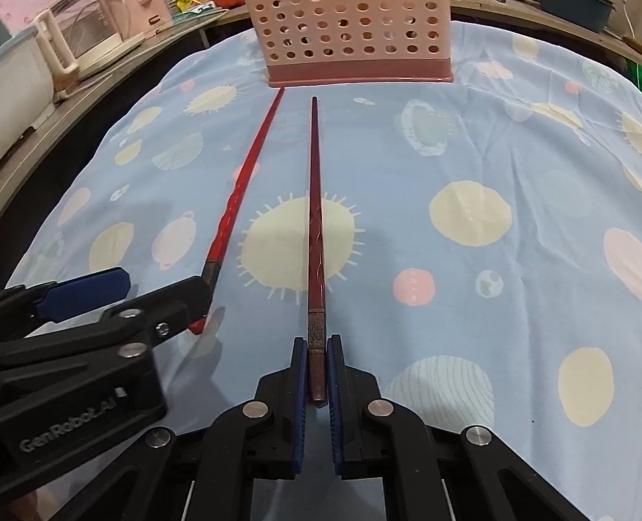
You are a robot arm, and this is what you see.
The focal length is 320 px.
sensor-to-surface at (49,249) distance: 21.2 centimetres
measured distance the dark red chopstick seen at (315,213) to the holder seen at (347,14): 18.8 centimetres
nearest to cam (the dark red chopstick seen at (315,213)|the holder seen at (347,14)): the dark red chopstick
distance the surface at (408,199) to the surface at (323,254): 5.7 centimetres
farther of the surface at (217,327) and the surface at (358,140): the surface at (358,140)
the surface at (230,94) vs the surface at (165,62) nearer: the surface at (230,94)
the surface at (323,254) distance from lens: 15.6 centimetres
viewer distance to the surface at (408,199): 16.7 centimetres
